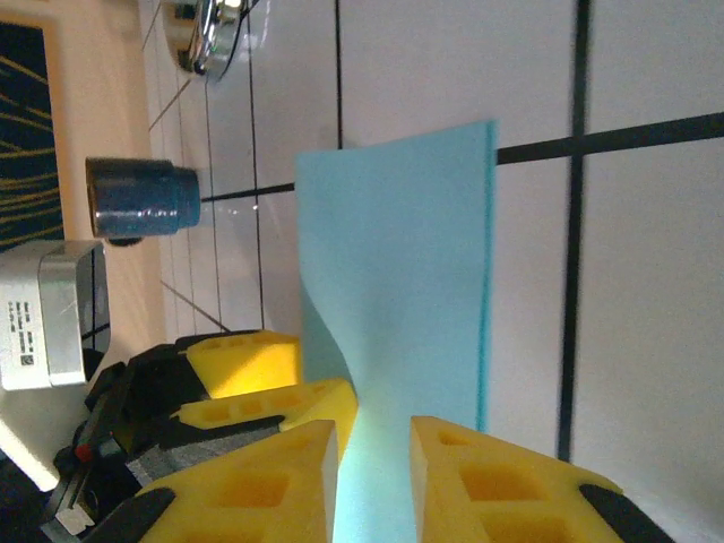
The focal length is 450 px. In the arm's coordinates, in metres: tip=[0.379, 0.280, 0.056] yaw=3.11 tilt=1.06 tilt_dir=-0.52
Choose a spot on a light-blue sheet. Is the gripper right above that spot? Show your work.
Light-blue sheet: pixel (396, 215)
Where the gripper would land: (509, 403)
Gap right in the picture ≈ -0.044 m
Gap up in the picture ≈ 0.052 m
Picture right, in the arm's axes = (cos(yaw), sin(yaw)) = (cos(3.11), sin(3.11)) = (-1.000, 0.032)
Picture up, in the arm's axes = (-sin(yaw), cos(yaw)) = (-0.032, -1.000)
Move = gap right · picture right + gap up · picture up = -0.044 · (-1.000, 0.032) + 0.052 · (-0.032, -1.000) = (0.042, -0.053) m
Target = tip + move = (0.379, 0.280) + (0.042, -0.053) = (0.421, 0.227) m
Length of the move = √(0.042² + (-0.053)²) = 0.068 m
Lined up (within 0.02 m)? 0.068 ≥ 0.02, so no
